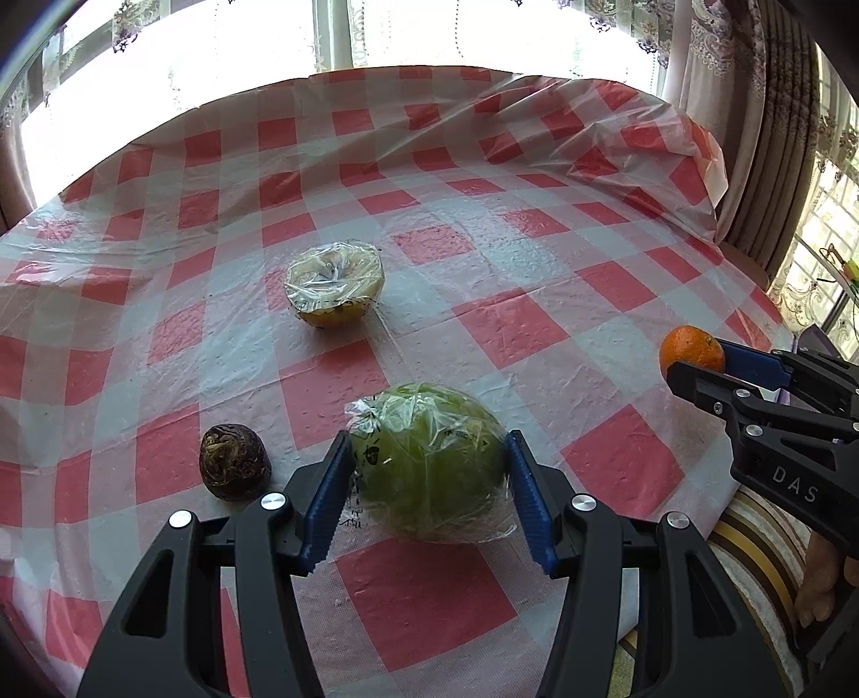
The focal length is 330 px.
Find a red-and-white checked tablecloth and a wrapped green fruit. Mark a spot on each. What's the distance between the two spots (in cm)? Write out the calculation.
Red-and-white checked tablecloth: pixel (516, 333), depth ~ 19.7 cm
Wrapped green fruit: pixel (430, 462), depth ~ 9.4 cm
Gap in the image plane ~ 6.9 cm
Depth gap = 19.7 - 9.4 = 10.3 cm
Distance = sqrt(gap in the image plane**2 + depth gap**2) = sqrt(6.9**2 + 10.3**2) = 12.4 cm
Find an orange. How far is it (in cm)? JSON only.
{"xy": [690, 349], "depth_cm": 12.8}
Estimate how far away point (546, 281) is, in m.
0.234
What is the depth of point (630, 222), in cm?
32.4
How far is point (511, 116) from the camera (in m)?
0.420
